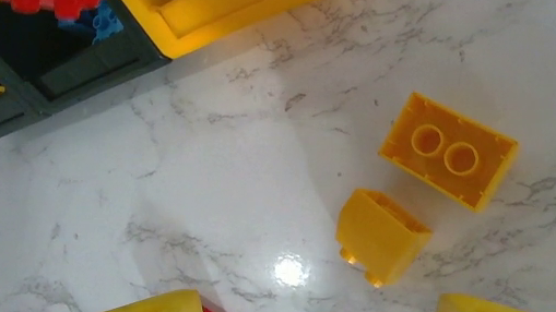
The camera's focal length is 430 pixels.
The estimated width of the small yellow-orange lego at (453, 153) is 30mm.
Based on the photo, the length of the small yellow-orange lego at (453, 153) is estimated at 48mm.
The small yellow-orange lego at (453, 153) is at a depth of 176mm.
